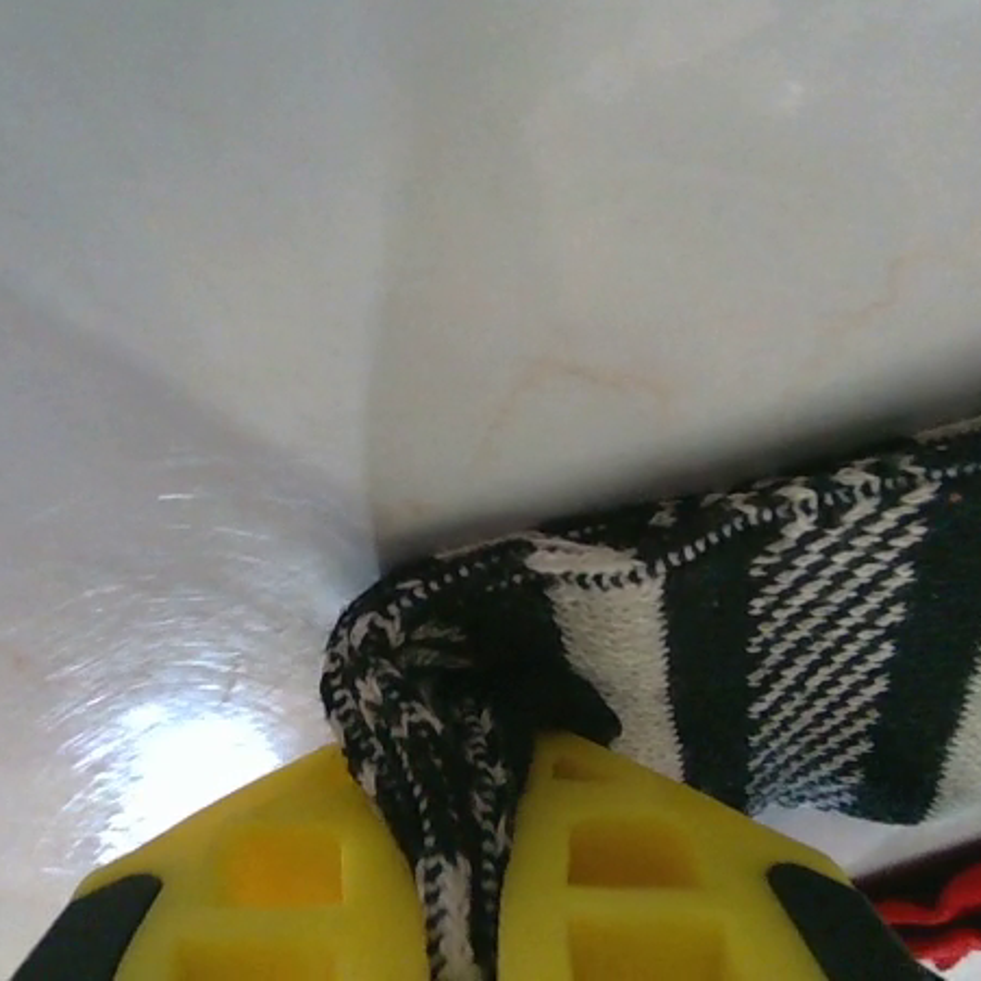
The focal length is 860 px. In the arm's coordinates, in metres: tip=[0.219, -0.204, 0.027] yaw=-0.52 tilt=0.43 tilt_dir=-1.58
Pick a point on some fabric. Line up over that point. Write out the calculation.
Fabric: at (875, 634)
Spot straight below the gripper: (442, 686)
Error right in the image ≈ 0.043 m
Error up in the image ≈ 0.016 m
Image right, in the arm's axes = (cos(yaw), sin(yaw)) = (cos(-0.52), sin(-0.52)) = (0.868, -0.497)
Image up, in the arm's axes = (-sin(yaw), cos(yaw)) = (0.497, 0.868)
Move = error right · image right + error up · image up = 0.043 · (0.868, -0.497) + 0.016 · (0.497, 0.868) = (0.045, -0.007) m
Target = tip + move = (0.219, -0.204) + (0.045, -0.007) = (0.264, -0.211) m
Distance to move = √(0.045² + (-0.007)²) = 0.046 m
Lined up to begin with (within 0.02 m)? 0.046 ≥ 0.02, so no
